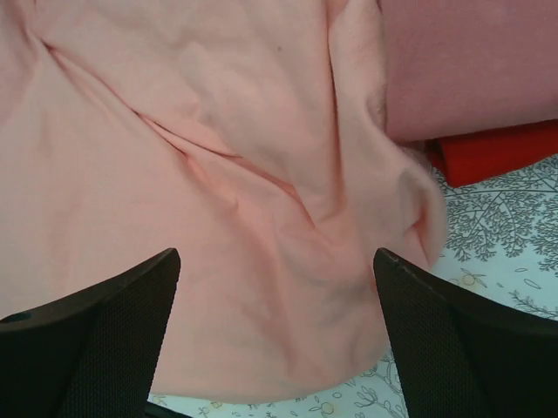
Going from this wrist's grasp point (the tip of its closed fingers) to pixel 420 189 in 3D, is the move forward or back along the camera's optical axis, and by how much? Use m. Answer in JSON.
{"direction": "forward", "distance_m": 0.022}

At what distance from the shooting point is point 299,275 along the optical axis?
0.770 ft

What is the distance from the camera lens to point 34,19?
0.31 m

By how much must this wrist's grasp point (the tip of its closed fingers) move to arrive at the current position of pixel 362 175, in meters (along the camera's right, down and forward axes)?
(0.045, -0.039, 0.032)

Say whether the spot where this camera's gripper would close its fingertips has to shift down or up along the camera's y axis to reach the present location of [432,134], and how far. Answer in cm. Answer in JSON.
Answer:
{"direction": "up", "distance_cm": 5.3}

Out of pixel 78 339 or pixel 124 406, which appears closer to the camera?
pixel 78 339

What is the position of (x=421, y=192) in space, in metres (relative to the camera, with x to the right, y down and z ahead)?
(0.072, -0.010, 0.173)

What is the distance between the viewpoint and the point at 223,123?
0.24m

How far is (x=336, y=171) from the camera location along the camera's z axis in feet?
0.68

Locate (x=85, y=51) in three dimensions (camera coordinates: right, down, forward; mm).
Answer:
(-164, -136, 286)

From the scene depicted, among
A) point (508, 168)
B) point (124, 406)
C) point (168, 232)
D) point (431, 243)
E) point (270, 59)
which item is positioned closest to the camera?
point (124, 406)

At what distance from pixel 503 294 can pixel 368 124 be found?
5.29 inches

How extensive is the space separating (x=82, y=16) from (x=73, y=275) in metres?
0.23

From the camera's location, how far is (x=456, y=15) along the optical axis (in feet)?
0.42

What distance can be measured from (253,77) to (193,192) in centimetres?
9.8

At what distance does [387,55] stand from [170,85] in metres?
0.18

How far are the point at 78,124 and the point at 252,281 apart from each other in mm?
210

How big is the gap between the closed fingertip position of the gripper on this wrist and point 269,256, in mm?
102

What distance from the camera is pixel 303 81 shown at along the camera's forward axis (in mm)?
200

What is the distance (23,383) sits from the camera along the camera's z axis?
61mm

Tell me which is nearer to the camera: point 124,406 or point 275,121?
point 124,406

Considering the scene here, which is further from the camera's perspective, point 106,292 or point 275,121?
point 275,121

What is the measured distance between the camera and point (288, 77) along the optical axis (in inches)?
8.12

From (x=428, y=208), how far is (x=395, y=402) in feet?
0.47

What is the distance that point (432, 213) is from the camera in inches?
7.04

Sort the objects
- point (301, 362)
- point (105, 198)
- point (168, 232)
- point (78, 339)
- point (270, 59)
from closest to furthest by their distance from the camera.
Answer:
point (78, 339), point (270, 59), point (301, 362), point (168, 232), point (105, 198)

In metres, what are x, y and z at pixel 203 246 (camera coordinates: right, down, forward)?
(-0.059, 0.026, 0.265)
